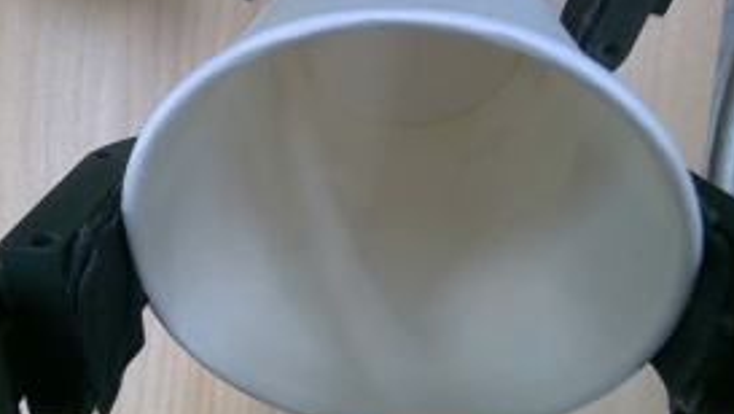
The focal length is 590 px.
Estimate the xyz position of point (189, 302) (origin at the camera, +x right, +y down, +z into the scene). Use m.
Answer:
(-0.027, 0.015, 0.089)

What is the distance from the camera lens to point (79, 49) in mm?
213

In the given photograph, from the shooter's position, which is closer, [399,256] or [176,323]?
[176,323]

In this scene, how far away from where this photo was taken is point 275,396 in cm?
9.2

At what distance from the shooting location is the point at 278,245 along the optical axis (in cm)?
11.1

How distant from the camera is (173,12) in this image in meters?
0.218

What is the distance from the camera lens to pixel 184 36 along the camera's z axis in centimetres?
22.0

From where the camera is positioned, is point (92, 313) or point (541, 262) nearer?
point (92, 313)

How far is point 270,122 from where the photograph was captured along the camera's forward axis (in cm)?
13.0

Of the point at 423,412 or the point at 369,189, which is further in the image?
the point at 369,189

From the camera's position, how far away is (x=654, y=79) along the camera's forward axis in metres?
0.261

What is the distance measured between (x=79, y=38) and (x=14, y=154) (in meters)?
0.051

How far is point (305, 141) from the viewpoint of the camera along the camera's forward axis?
140mm

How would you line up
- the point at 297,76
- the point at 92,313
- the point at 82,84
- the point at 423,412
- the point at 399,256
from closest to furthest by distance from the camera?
the point at 92,313
the point at 423,412
the point at 399,256
the point at 297,76
the point at 82,84

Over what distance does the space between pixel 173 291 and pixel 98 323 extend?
14 mm

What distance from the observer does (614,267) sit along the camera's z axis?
91 mm

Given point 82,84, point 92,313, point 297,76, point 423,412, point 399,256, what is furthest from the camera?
point 82,84

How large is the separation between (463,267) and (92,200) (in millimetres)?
68

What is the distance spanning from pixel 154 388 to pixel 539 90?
0.187 m

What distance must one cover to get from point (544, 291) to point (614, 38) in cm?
5.4

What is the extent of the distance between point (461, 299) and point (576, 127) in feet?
0.117

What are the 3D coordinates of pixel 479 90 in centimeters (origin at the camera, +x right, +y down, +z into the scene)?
(2.9, -3.1, 15.5)

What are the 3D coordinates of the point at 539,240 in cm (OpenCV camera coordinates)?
(2.9, 0.6, 10.5)
